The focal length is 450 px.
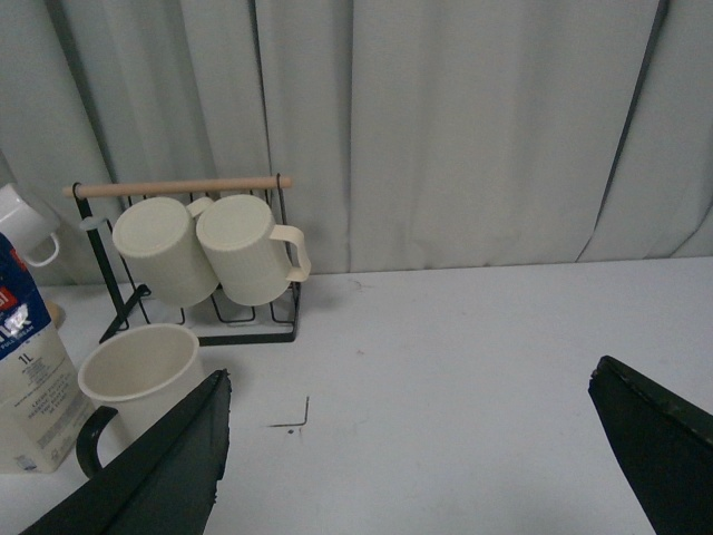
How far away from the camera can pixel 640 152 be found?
21.38 inches

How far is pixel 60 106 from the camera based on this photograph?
18.96 inches

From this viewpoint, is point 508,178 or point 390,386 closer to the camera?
point 390,386

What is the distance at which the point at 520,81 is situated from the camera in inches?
19.62

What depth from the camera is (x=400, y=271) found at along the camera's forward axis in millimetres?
658

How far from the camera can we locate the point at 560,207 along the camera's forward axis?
59.3 cm

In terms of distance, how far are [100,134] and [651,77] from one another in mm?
635

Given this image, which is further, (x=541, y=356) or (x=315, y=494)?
(x=541, y=356)

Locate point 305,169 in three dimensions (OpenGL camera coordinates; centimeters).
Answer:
(-6.3, 12.6, -54.4)

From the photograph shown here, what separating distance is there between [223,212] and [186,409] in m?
0.38

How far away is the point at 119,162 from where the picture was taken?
53.6 cm

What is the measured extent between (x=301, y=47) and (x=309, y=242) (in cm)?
24.6

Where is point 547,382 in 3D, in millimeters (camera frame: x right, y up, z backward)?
(198, -114, -458)

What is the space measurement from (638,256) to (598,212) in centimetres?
11.7

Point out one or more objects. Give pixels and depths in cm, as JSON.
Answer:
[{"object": "milk", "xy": [25, 373], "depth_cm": 34.0}, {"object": "cup", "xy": [139, 373], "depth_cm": 41.0}]

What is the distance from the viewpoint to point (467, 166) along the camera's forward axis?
55.3 cm

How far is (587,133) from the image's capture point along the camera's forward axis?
1.736ft
